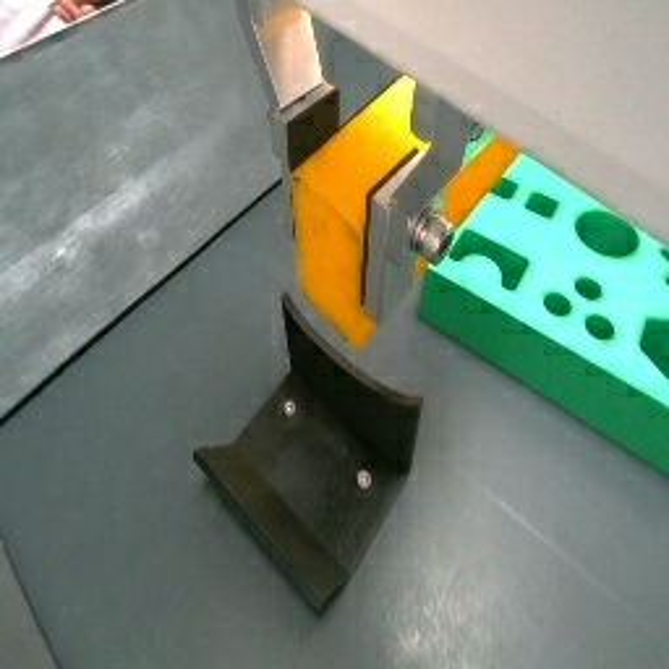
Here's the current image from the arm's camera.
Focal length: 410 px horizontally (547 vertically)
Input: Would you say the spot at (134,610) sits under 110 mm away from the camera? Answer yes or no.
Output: no
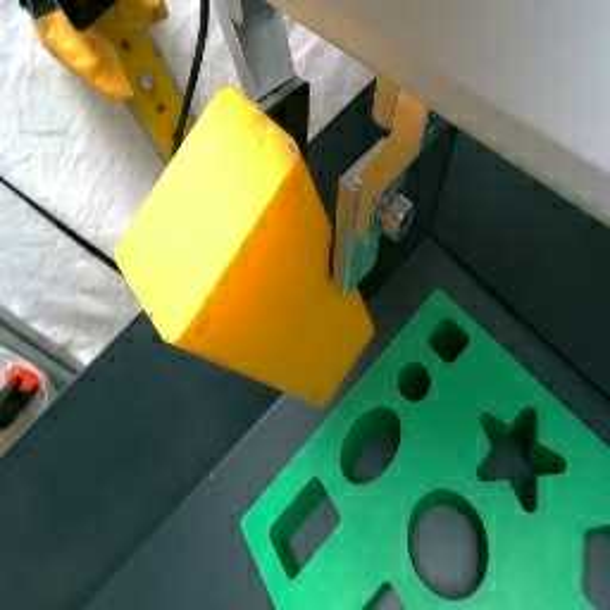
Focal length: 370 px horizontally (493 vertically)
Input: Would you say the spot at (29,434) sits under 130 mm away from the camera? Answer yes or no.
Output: no
